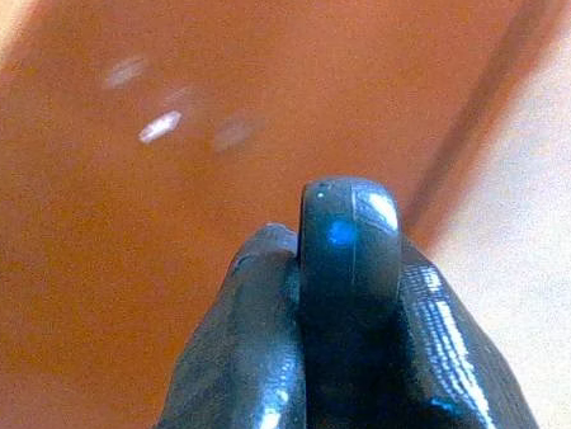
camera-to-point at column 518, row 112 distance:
24.6 inches
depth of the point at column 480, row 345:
2.5 inches
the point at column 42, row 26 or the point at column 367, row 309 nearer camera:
the point at column 367, row 309
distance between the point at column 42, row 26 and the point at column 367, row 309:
36.1 inches
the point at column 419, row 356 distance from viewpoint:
2.4 inches
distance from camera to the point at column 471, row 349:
2.4 inches
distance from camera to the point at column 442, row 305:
2.6 inches
